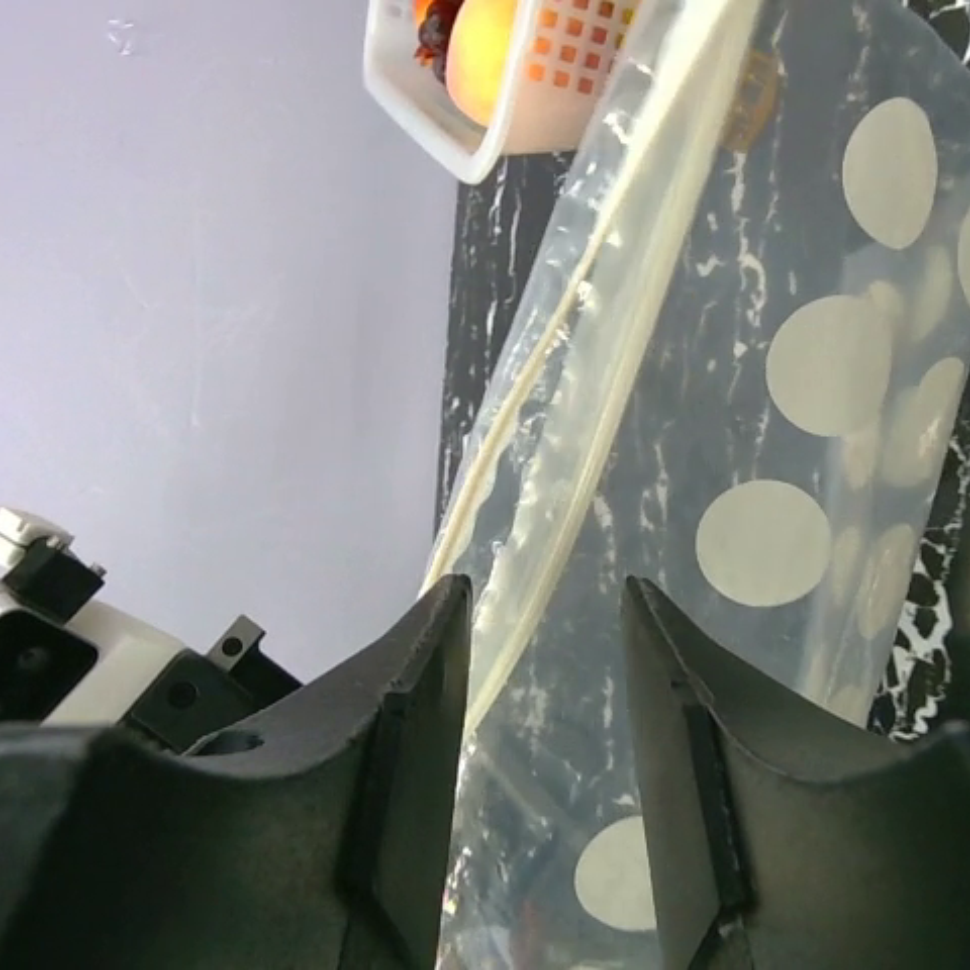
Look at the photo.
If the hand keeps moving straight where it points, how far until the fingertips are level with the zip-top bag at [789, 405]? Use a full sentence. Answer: To be level with the zip-top bag at [789, 405], the gripper must still advance 2.0 inches.
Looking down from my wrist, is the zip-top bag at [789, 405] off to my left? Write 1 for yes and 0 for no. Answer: 0
